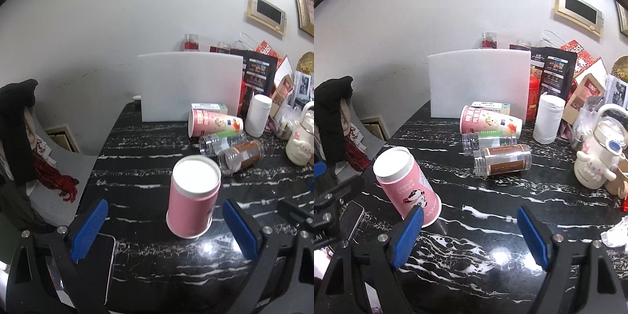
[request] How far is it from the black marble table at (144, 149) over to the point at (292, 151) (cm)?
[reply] 45.4
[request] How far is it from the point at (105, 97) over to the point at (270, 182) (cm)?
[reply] 78.9
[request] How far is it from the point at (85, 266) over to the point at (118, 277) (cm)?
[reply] 6.7
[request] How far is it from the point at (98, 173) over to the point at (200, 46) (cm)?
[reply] 64.1
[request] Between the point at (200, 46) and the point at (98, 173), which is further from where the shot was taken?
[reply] point at (200, 46)
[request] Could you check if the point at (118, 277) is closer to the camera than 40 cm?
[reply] yes
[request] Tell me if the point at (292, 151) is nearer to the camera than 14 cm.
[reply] no
